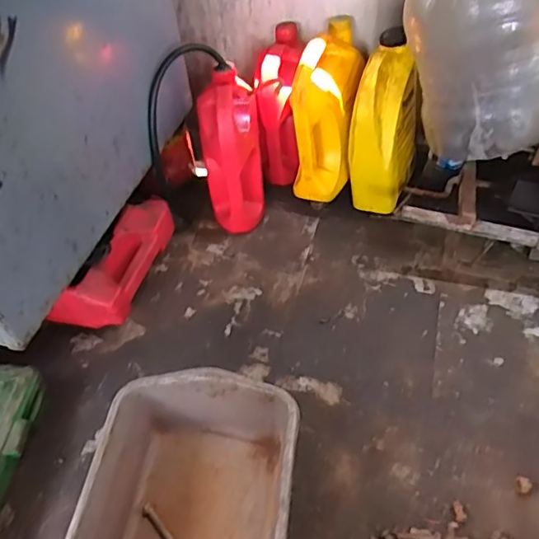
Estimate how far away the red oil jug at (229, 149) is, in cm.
112.1
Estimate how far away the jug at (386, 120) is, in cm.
112.2
